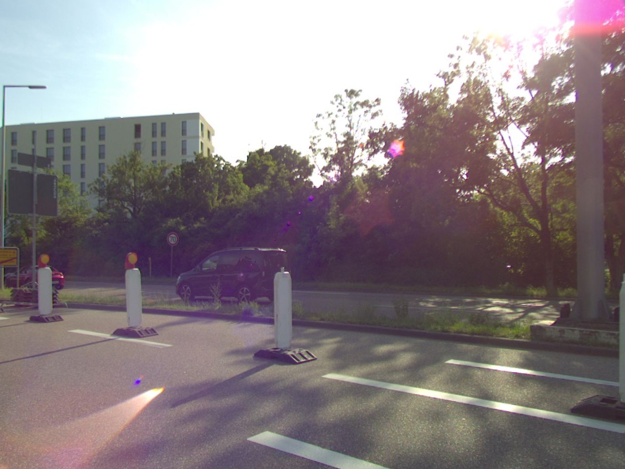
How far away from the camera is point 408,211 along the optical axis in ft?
91.9

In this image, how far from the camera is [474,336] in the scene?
8.47 metres

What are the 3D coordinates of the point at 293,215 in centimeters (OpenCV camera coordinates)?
(-108, -106, 2903)

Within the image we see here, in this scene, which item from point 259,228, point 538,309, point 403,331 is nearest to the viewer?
point 403,331

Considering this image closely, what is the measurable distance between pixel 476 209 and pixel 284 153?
3514 centimetres

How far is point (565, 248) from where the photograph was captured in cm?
2767

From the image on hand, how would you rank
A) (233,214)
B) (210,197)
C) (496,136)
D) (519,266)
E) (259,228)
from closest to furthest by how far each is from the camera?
(496,136) → (519,266) → (259,228) → (233,214) → (210,197)

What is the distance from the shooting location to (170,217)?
117 feet

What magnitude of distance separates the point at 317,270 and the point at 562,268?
49.4 feet

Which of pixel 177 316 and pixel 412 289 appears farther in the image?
pixel 412 289

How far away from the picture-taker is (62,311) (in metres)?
13.1

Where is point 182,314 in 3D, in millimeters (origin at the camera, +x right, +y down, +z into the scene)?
(-3084, 1864, 11805)

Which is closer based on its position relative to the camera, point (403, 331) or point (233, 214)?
point (403, 331)

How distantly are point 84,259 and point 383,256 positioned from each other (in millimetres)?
22071

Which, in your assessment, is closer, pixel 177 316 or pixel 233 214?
pixel 177 316

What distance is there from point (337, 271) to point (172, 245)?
9.50m

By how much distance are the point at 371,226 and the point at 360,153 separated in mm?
12120

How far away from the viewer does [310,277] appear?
16.0 meters

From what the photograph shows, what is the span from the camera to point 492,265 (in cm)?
2898

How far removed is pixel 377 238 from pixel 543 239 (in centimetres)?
861

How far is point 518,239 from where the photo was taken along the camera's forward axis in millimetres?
27298

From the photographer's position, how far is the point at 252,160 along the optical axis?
52188 mm

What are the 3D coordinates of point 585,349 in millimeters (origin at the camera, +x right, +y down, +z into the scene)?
(3808, 1579, 7574)
